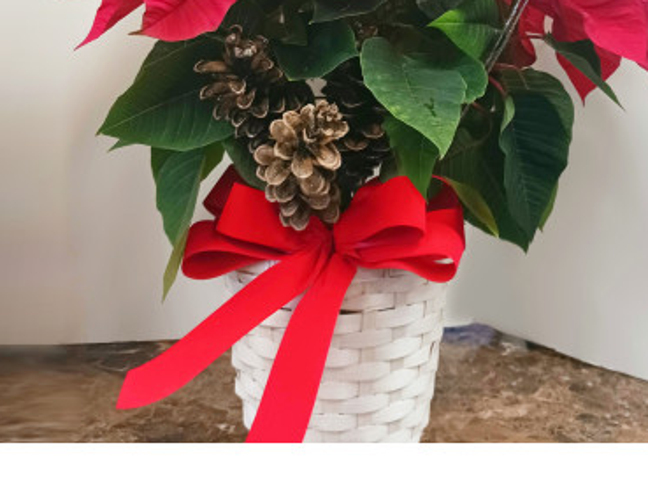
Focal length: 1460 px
**How wide is the white woven basket from the gripper's point of view?**
approx. 142 millimetres

**Longest side of the red ribbon bow — how long?**
approx. 269 millimetres

**How long would a straight line from the red ribbon bow @ [294, 275] to the red poinsettia plant @ [359, 23] be?**
approx. 181 millimetres

